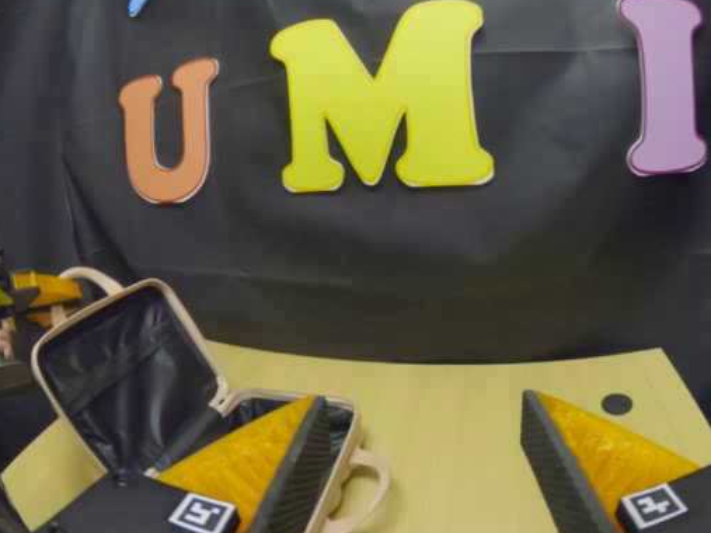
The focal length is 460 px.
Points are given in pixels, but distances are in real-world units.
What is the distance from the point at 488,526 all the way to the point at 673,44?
2.560 ft

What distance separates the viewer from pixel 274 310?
2.924 feet

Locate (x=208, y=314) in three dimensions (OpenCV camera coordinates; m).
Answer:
(-0.314, 0.117, 0.943)

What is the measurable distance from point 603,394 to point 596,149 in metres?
0.433

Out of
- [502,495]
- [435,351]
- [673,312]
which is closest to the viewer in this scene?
[502,495]

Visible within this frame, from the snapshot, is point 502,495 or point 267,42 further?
point 267,42

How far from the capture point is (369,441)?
0.661 m

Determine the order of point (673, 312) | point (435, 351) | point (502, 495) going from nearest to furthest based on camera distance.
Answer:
1. point (502, 495)
2. point (673, 312)
3. point (435, 351)

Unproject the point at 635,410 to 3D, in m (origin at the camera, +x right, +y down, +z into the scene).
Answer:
(0.416, 0.258, 0.575)

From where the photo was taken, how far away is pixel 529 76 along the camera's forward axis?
568 mm

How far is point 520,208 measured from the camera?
645mm

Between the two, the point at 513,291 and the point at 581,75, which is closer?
the point at 581,75

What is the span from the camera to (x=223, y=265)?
87.9 cm

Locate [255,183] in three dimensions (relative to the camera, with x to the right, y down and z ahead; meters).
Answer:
(-0.178, -0.165, 0.791)

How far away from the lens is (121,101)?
77.7 centimetres

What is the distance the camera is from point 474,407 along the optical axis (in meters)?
0.684

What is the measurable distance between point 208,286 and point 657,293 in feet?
2.747

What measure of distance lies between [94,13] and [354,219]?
0.790 m

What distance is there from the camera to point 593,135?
0.565 metres

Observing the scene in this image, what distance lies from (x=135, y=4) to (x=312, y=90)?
470 mm

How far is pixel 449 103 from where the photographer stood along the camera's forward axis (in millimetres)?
623

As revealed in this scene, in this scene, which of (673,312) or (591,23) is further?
(673,312)

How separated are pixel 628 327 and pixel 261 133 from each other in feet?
2.405
